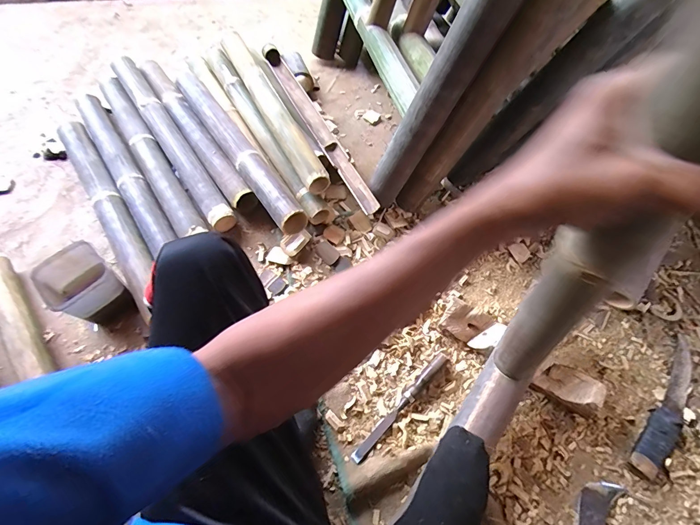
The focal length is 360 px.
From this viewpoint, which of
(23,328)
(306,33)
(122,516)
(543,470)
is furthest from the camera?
(306,33)

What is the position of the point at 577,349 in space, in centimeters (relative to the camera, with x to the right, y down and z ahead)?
(44.9, 17.2, 70.4)

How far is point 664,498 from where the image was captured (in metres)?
0.585

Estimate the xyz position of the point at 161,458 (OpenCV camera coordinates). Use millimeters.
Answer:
(-107, 111, 203)

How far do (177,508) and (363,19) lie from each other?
37.46 inches

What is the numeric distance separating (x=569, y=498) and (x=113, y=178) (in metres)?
1.153

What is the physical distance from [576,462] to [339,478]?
1.341 feet

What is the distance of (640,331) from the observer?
28.20 inches

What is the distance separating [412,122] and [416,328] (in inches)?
15.66

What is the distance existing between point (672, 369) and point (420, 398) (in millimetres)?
483

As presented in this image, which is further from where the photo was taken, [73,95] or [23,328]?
[73,95]

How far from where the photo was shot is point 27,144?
0.965 meters

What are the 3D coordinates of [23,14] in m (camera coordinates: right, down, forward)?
(-1.076, -0.820, 1.177)

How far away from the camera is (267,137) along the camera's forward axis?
0.902m

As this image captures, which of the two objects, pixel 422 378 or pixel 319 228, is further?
pixel 319 228

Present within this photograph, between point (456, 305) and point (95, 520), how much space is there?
0.618 meters

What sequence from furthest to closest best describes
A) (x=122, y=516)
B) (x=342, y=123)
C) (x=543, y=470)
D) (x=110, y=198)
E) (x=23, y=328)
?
1. (x=342, y=123)
2. (x=110, y=198)
3. (x=23, y=328)
4. (x=543, y=470)
5. (x=122, y=516)

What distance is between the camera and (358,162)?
0.953m

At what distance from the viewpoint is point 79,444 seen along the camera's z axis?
179 millimetres

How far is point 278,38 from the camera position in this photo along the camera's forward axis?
1233 mm

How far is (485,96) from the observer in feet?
1.968

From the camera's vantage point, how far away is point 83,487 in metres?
0.174

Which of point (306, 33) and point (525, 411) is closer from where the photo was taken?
point (525, 411)
